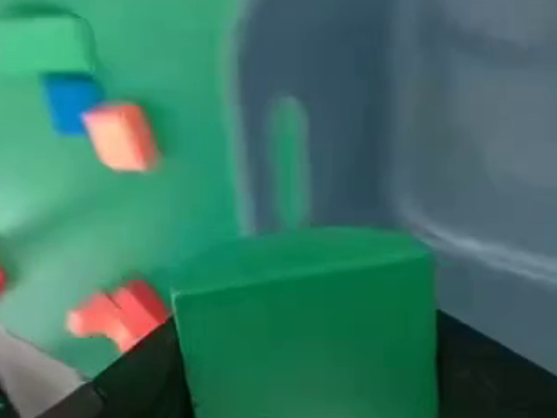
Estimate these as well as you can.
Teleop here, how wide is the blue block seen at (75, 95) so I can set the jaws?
1.1 inches
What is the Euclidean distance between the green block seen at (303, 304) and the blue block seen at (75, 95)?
10.2 inches
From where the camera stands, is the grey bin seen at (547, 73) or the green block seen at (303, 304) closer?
the green block
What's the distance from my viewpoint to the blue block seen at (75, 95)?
12.2 inches
